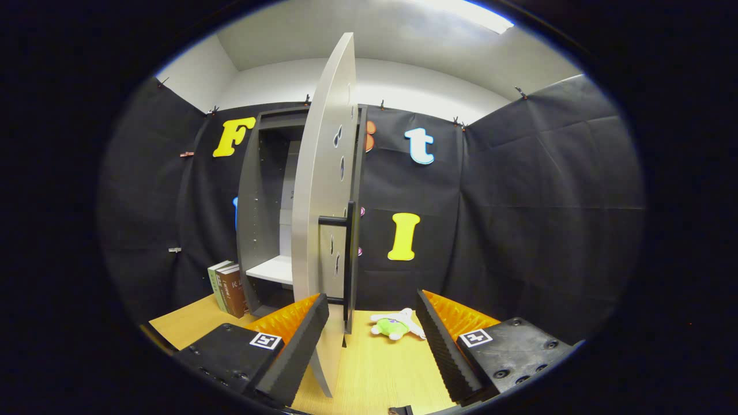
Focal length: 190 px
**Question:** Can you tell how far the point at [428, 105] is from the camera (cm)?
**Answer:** 102.2

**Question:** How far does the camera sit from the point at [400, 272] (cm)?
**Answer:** 99.4

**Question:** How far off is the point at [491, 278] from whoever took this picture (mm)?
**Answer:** 781

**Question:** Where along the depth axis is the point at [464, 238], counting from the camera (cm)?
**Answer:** 99.1

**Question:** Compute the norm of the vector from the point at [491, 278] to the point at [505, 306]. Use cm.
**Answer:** 20.0

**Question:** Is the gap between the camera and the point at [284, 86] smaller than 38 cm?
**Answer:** Nope.

